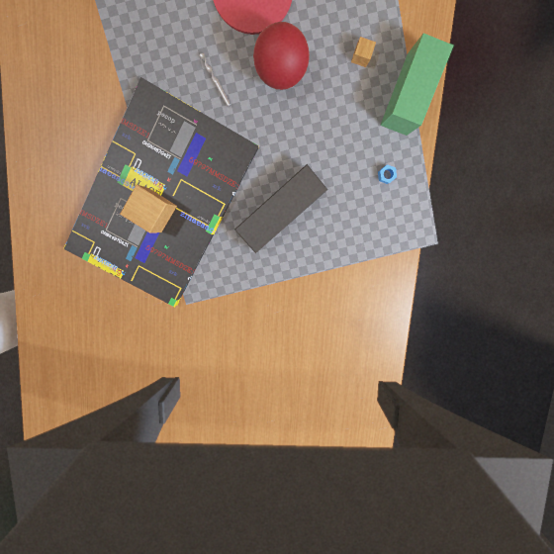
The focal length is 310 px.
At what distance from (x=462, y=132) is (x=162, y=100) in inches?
41.39

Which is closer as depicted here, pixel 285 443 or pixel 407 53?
pixel 407 53

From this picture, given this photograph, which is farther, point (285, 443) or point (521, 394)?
point (521, 394)

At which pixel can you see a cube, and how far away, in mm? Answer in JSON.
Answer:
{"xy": [147, 209], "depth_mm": 355}

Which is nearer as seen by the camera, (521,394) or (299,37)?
(299,37)

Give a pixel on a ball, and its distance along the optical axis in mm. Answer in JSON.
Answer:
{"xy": [281, 55], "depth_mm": 321}

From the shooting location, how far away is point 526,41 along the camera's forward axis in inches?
39.67

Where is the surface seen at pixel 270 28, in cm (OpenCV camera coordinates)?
(-0.7, -25.4, 32.1)

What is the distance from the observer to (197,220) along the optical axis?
39.5 centimetres

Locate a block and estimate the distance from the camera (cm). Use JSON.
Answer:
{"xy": [281, 209], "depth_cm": 37.5}

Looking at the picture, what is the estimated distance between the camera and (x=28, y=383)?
0.440 metres

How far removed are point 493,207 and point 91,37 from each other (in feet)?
3.959

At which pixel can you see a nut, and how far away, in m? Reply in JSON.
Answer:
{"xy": [392, 172], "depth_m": 0.391}

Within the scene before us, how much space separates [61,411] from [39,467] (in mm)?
459

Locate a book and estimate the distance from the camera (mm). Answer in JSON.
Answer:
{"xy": [174, 170], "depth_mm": 386}

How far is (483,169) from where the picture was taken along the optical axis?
1.070m

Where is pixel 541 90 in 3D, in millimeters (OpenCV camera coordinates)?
(868, -612, 1031)

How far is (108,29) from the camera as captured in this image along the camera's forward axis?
37.0cm

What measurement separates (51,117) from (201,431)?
1.497ft

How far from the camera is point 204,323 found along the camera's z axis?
0.428 metres

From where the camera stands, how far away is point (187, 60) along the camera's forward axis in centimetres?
37.6

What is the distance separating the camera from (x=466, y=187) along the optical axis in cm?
107.9
